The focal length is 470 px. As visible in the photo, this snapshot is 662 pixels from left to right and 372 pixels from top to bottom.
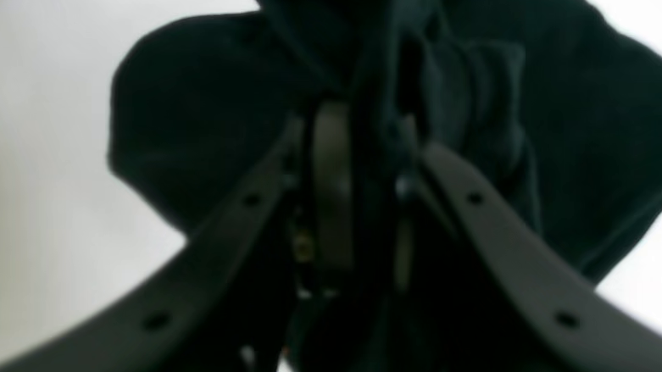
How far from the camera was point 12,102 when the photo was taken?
9.52 inches

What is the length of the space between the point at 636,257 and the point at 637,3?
145mm

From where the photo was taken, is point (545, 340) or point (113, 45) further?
point (113, 45)

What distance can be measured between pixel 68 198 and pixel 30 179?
0.069 ft

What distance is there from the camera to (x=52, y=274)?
0.229 m

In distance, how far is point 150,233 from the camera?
0.231 m

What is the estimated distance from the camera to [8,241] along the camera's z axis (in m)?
0.231

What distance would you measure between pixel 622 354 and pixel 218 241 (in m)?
0.057

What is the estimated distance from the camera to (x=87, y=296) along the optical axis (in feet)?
0.746

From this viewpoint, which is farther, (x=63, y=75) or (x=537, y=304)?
(x=63, y=75)

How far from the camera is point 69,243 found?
231 mm

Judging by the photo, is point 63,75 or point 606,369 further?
point 63,75

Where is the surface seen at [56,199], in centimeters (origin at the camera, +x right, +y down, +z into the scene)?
(-13.2, 0.6, 23.4)

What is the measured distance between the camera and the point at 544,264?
6.5 centimetres

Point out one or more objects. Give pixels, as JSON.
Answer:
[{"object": "t-shirt", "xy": [584, 102]}]

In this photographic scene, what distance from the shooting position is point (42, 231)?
0.232 metres

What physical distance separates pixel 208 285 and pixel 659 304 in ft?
0.801

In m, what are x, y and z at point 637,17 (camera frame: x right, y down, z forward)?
(0.175, -0.096, 0.247)
